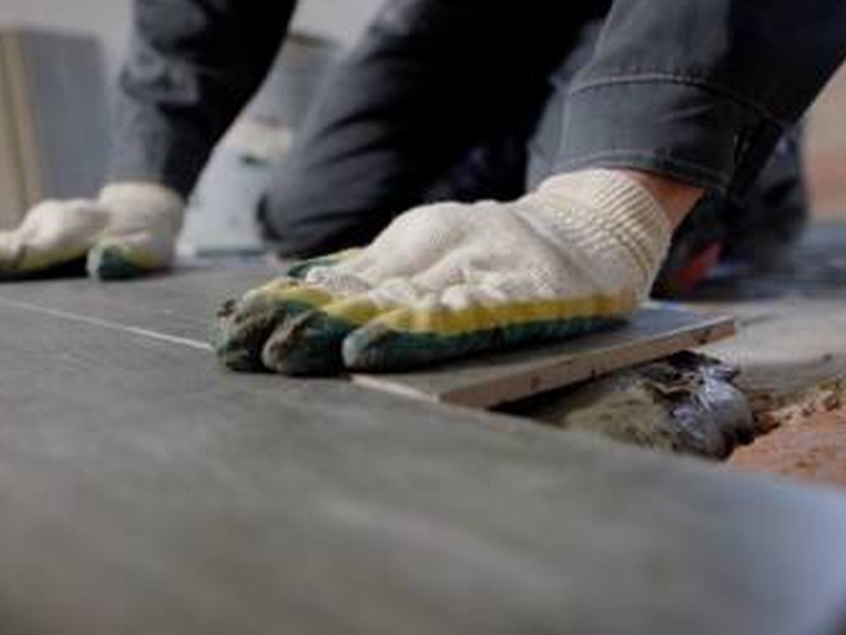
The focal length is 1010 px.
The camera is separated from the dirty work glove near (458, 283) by 17.1 inches.
